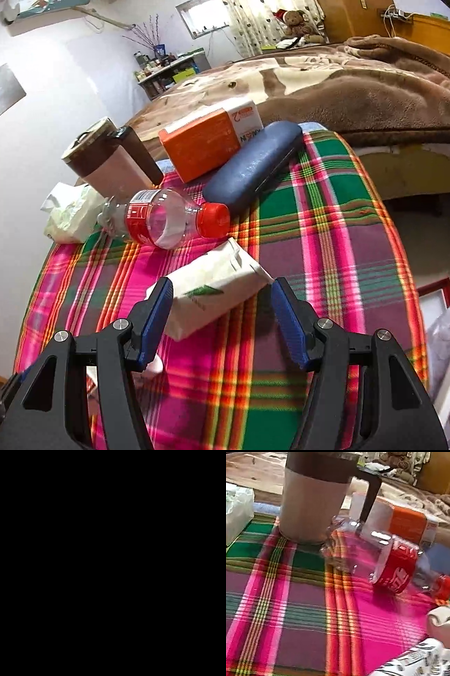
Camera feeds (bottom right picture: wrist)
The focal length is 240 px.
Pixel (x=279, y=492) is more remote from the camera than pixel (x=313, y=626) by 52.1cm.
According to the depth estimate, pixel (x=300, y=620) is 19.2cm from the camera.
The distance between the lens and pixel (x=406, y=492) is 159.9cm.
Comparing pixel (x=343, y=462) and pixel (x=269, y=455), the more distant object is pixel (x=269, y=455).
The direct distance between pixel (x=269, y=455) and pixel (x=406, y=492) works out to 92.3cm.
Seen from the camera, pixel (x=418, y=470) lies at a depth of 246.1cm.
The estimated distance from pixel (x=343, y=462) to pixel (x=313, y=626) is 18.7cm.
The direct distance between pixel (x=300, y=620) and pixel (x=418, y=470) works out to 269.8cm.
